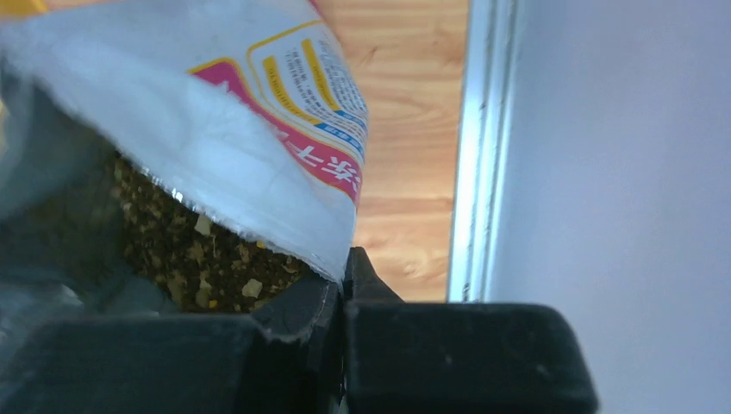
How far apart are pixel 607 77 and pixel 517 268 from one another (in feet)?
0.87

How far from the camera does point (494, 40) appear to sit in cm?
42.7

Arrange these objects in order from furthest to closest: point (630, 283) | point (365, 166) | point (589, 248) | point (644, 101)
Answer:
point (365, 166)
point (589, 248)
point (630, 283)
point (644, 101)

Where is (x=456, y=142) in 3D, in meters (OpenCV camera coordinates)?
(0.112, -0.074, 0.439)

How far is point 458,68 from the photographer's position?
16.14 inches

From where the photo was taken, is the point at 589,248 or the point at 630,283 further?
the point at 589,248

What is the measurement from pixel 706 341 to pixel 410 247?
28.6 centimetres

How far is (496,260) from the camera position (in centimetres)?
54.9

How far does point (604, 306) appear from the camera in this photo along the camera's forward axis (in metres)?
0.35

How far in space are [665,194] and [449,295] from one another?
11.81 inches

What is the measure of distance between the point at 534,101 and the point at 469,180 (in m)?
0.12

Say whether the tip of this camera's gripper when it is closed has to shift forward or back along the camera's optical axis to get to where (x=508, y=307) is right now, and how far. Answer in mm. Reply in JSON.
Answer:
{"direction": "back", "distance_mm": 115}

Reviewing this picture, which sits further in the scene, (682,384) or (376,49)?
(376,49)

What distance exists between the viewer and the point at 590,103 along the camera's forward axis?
13.62 inches

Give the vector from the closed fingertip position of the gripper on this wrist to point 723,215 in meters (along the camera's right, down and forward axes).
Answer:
(0.243, -0.011, 0.091)

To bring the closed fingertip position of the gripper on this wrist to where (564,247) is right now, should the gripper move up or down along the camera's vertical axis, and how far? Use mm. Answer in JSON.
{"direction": "down", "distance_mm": 28}

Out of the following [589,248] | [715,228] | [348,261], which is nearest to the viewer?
[348,261]

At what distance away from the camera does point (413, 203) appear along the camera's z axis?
0.46 m

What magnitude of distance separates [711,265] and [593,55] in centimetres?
20.1

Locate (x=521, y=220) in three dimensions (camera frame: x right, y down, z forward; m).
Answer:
(0.208, 0.020, 0.481)

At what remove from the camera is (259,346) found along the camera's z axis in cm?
4.0

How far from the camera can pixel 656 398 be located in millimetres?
301

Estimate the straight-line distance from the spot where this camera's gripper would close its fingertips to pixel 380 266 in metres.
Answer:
0.34

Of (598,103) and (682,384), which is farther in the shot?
(598,103)

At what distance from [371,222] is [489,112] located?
0.20m

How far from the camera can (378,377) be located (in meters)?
0.03

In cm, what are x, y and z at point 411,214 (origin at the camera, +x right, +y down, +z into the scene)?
(6.2, 1.2, 46.1)
